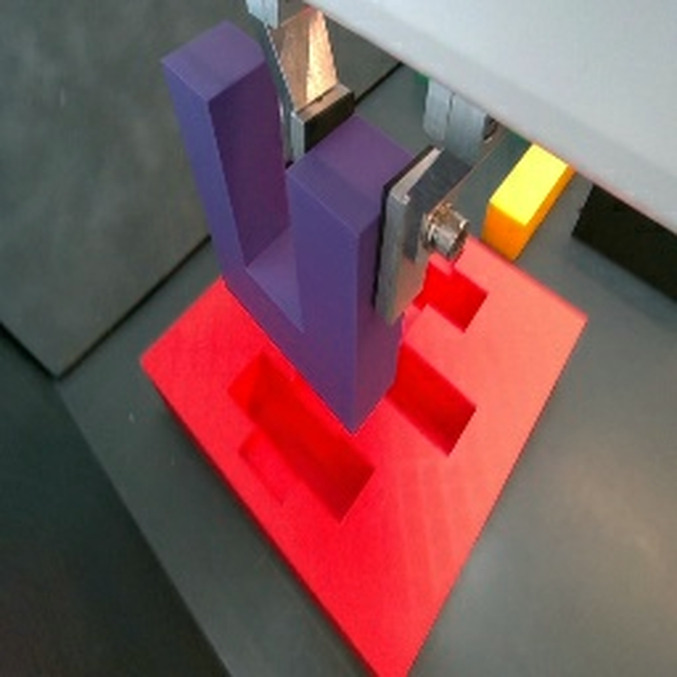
<question>What distance separates the surface at (75, 313) from the surface at (302, 440) (mm)?</question>
<answer>219 mm</answer>
<question>What's the distance to the surface at (302, 440) from the camera position (mm)?</question>
<answer>314 mm</answer>
<question>I'm trying to tell which is farther from the camera, the surface at (112, 625) or the surface at (75, 313).</question>
<answer>the surface at (75, 313)</answer>
